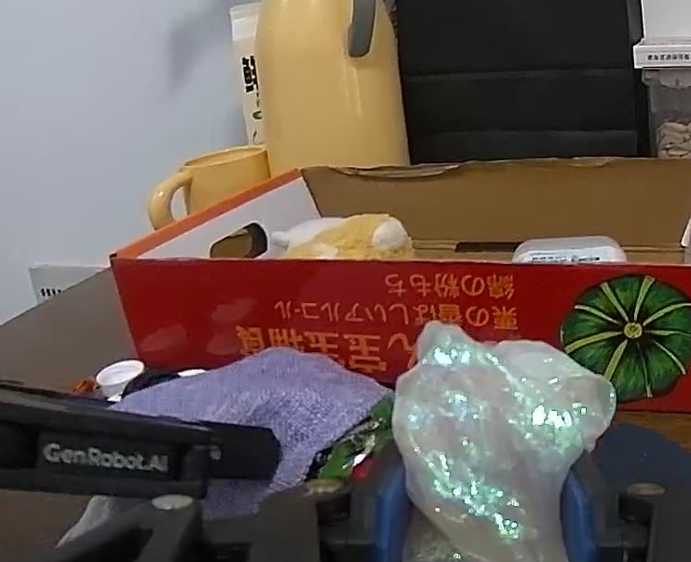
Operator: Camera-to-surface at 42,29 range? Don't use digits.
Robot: one hundred fifteen centimetres
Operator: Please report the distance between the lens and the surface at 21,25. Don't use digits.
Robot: one hundred eighteen centimetres
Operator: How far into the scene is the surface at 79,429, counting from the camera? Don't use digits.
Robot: fifteen centimetres
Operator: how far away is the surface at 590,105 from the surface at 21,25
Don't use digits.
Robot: one hundred nine centimetres
